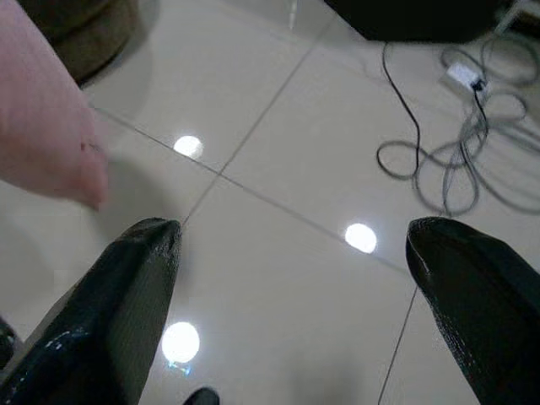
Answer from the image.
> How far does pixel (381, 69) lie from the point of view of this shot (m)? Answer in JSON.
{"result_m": 1.103}
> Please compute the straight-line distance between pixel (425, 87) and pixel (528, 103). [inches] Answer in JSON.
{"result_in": 13.0}
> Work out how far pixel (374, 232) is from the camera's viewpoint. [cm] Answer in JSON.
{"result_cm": 84.2}
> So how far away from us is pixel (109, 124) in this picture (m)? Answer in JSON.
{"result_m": 0.933}
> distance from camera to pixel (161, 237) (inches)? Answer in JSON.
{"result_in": 3.3}
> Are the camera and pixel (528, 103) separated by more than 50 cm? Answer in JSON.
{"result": true}
